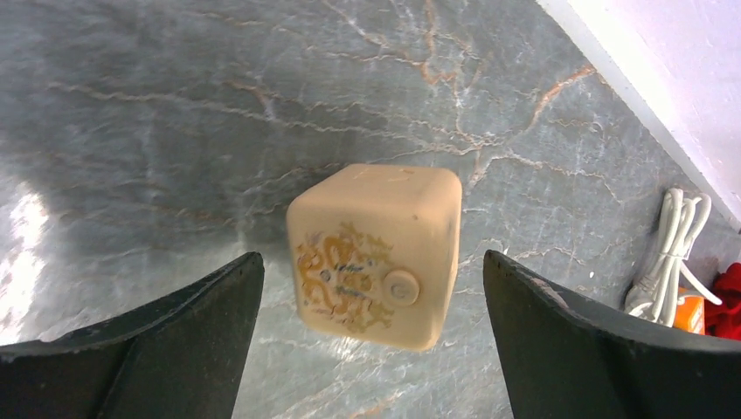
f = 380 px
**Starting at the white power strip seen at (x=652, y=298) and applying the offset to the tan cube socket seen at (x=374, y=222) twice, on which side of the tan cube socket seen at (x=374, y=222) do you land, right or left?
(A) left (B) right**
A

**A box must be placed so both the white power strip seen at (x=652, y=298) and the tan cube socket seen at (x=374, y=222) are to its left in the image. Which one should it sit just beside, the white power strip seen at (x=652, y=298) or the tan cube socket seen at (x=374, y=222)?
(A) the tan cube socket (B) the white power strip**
B

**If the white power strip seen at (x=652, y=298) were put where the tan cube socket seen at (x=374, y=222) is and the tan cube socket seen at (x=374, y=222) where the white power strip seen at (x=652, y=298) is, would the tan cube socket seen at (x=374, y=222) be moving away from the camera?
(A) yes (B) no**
A

